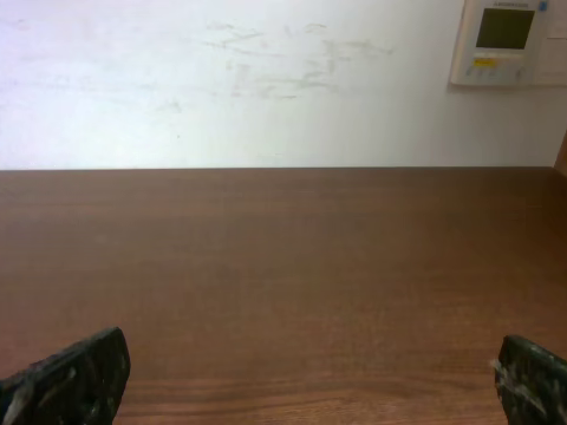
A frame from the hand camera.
Q: Need the camera-distance difference: the point at [380, 41] minus the point at [482, 273].
A: The point at [380, 41] is farther by 153 millimetres.
Q: Checking: how far is the point at [86, 87] from my camera right now?
A: Looks like 556 millimetres.
Q: Say the depth of the point at [445, 34].
A: The point at [445, 34] sits about 544 millimetres away.
Q: Let me know the depth of the point at [76, 45].
A: Around 529 millimetres.
